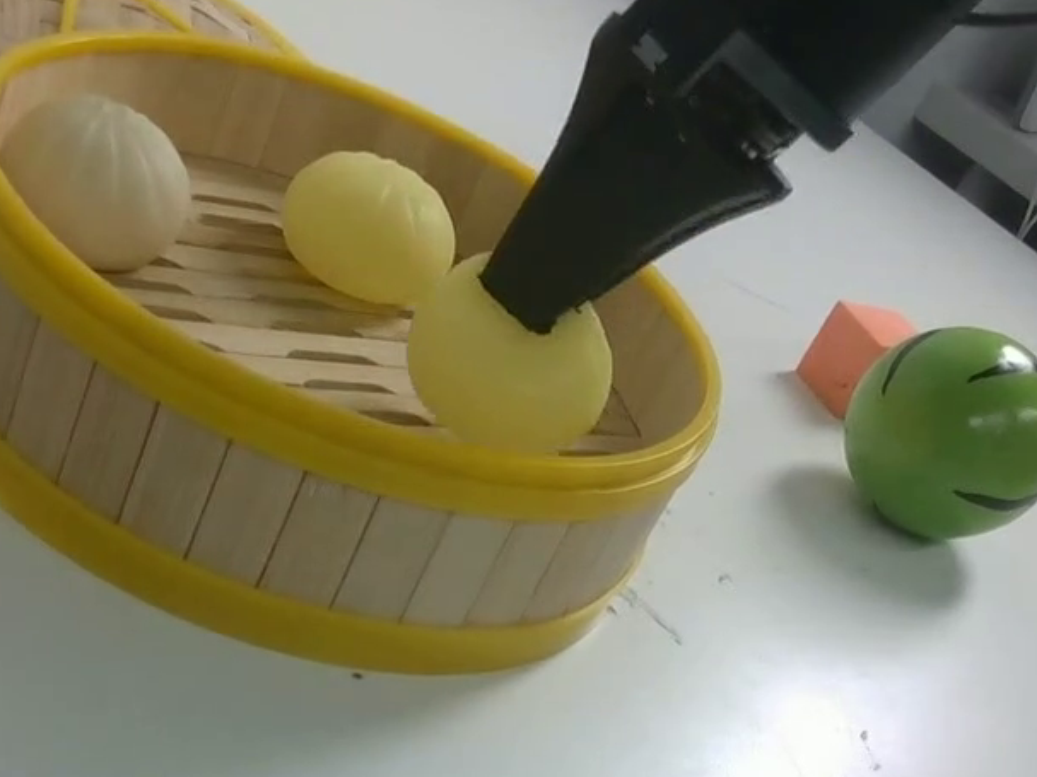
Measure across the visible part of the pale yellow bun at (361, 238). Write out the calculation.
Physical size ~ 4.3 cm
Endpoints: (333, 289), (404, 166)
Size in the image = sqrt((404 - 333)**2 + (289 - 166)**2) = 142 px
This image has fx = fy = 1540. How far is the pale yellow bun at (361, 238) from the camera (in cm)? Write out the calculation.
Distance from the camera = focal length * physical size / size in the image = 1540 * 4.3 / 142 = 46.6 cm
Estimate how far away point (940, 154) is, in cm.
135.5
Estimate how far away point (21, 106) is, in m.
0.421
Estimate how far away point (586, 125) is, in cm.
36.1
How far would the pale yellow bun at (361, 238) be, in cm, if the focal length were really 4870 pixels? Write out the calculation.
Distance from the camera = focal length * physical size / size in the image = 4870 * 4.3 / 142 = 147.5 cm
